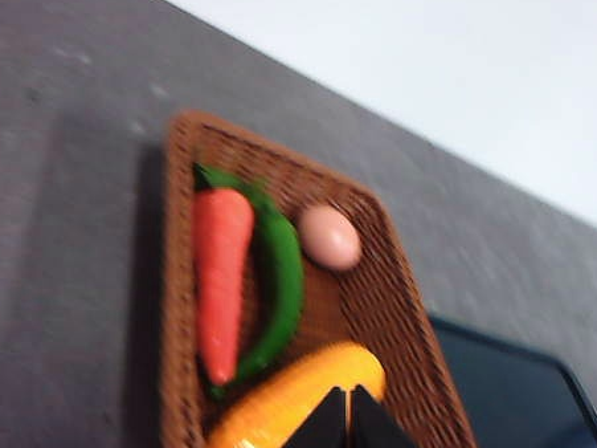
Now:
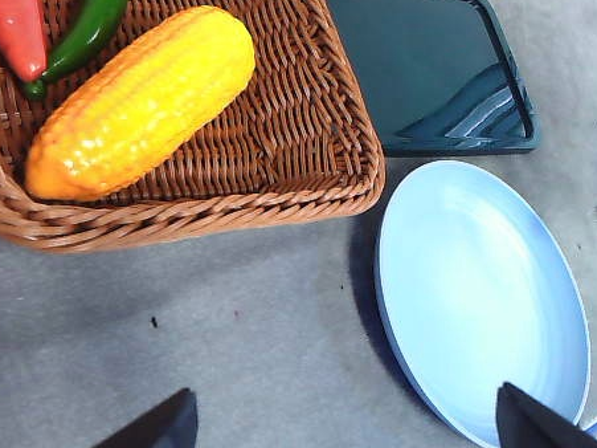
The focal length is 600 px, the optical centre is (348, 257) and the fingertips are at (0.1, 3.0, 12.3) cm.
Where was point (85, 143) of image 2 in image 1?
[254, 433]
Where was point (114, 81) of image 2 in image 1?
[280, 388]
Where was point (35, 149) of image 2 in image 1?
[215, 433]
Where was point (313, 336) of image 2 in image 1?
out of view
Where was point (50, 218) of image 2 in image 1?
out of view
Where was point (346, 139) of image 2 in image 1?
out of view
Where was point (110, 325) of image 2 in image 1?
out of view
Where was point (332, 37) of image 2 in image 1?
[447, 377]
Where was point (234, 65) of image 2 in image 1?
[369, 388]
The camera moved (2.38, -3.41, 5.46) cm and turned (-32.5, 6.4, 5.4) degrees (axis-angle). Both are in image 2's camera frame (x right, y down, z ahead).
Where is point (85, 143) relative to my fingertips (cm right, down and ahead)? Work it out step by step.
In image 1: (254, 433)
Lens distortion: small
Corrected for the turn = (254, 433) rotated by (32.5, -6.4, -5.4) degrees = (184, 95)
Parallax in x = 184 - 85 = 99 px
Pixels from centre = 184 - 348 = -164 px
Depth = (focal length · move right - pixels from centre · move ahead) / parallax = (600 · 2.38 - (-164) · 5.46) / 99 = (1428 - (-895.44)) / 99 = 2323.44 / 99 = 23.5 cm
Right of the camera = (x - centre x) · depth / focal length = (85 - 348) · 23.5 / 600 = -10.3 cm
Down from the camera = (y - centre y) · depth / focal length = (143 - 257) · 23.5 / 600 = -4.5 cm
Offset = (right, down, depth) - fingertips = (-10.3, -4.5, 23.5) - (0.1, 3.0, 12.3) = (-10.4, -7.5, 11.2) cm
Between the fingers? no
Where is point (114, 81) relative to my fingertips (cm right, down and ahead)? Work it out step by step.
In image 1: (280, 388)
Lens distortion: small
Corrected for the turn = (280, 388) rotated by (32.5, -6.4, -5.4) degrees = (202, 46)
Parallax in x = 202 - 114 = 88 px
Pixels from centre = 202 - 348 = -146 px
Depth = (focal length · move right - pixels from centre · move ahead) / parallax = (600 · 2.38 - (-146) · 5.46) / 88 = (1428 - (-797.16)) / 88 = 2225.16 / 88 = 25.3 cm
Right of the camera = (x - centre x) · depth / focal length = (114 - 348) · 25.3 / 600 = -9.9 cm
Down from the camera = (y - centre y) · depth / focal length = (81 - 257) · 25.3 / 600 = -7.4 cm
Offset = (right, down, depth) - fingertips = (-9.9, -7.4, 25.3) - (0.1, 3.0, 12.3) = (-10.0, -10.4, 13.0) cm
Between the fingers? no
